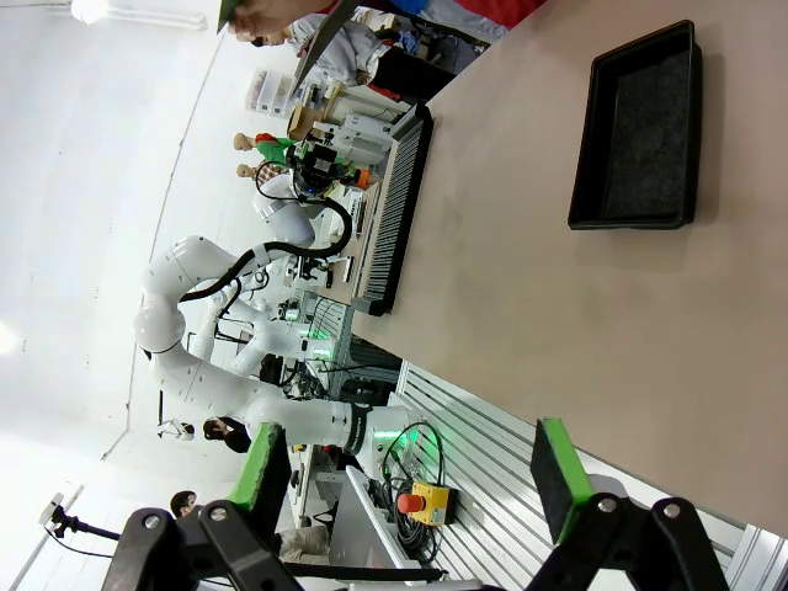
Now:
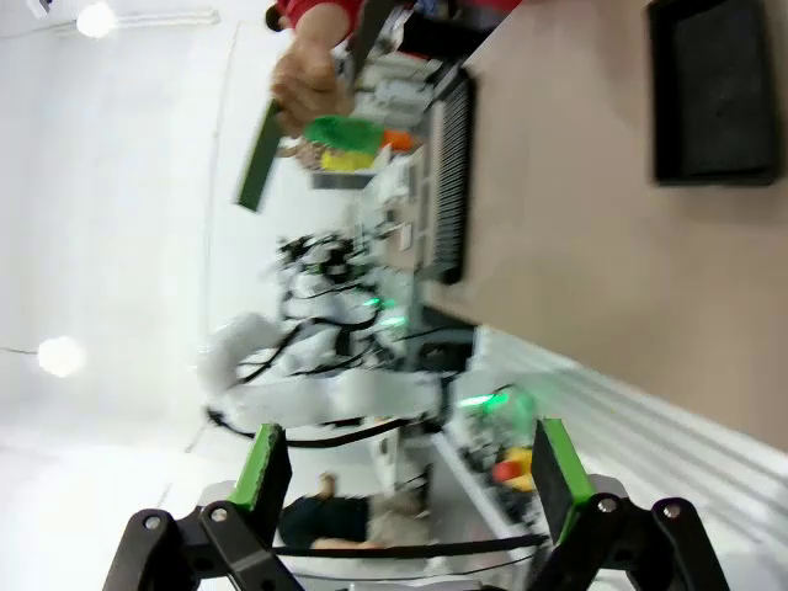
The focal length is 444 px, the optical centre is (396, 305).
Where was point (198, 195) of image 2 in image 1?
[153, 199]
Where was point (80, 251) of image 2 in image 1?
[29, 234]
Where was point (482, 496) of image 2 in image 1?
[384, 531]
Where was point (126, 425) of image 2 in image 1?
[46, 419]
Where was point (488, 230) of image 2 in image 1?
[419, 266]
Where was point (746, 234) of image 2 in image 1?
[655, 276]
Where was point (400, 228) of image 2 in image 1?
[343, 261]
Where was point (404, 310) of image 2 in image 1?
[333, 343]
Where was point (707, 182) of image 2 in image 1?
[620, 224]
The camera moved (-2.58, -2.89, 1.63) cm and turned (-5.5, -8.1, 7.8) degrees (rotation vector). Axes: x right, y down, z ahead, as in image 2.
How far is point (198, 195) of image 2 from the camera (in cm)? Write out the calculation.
In image 1: (153, 199)
Lens distortion: too large to triangulate
Depth by eye ≈ 479.6 cm
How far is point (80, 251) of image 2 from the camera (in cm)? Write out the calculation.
In image 1: (29, 234)
Lens distortion: too large to triangulate
Depth by eye ≈ 450.8 cm
